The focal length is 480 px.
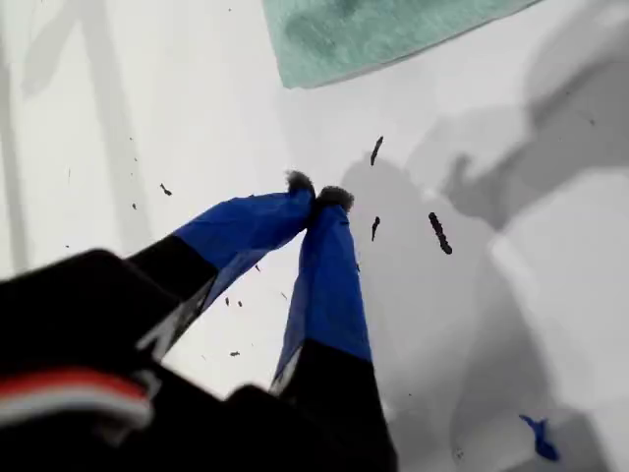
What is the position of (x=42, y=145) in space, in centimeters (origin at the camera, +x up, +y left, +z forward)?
(6.4, 18.9, 34.1)

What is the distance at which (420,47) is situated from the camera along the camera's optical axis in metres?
0.161

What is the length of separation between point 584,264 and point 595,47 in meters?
0.062

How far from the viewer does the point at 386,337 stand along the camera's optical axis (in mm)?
189

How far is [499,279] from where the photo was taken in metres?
0.160

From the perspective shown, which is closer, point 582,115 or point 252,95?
point 582,115

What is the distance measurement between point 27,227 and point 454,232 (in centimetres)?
33.9

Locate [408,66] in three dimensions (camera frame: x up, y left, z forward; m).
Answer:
(0.058, -0.033, 0.166)

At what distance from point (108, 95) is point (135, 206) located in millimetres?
65

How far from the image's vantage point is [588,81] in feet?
0.452

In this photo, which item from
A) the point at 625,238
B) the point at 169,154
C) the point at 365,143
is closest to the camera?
the point at 625,238

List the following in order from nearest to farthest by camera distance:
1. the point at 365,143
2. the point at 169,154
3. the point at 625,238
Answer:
the point at 625,238 → the point at 365,143 → the point at 169,154

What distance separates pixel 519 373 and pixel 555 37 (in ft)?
0.346

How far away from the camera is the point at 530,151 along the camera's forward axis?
0.149 meters

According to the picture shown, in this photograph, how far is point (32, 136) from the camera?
346 mm

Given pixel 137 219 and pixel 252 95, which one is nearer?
pixel 252 95

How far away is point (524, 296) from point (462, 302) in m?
0.020

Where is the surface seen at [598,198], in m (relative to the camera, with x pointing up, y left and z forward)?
(0.011, -0.083, 0.141)

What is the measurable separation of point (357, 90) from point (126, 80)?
0.149m

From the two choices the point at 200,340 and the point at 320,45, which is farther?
the point at 200,340

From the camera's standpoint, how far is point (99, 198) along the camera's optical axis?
30.2 centimetres

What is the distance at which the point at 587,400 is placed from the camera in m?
0.152

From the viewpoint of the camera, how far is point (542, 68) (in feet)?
0.471
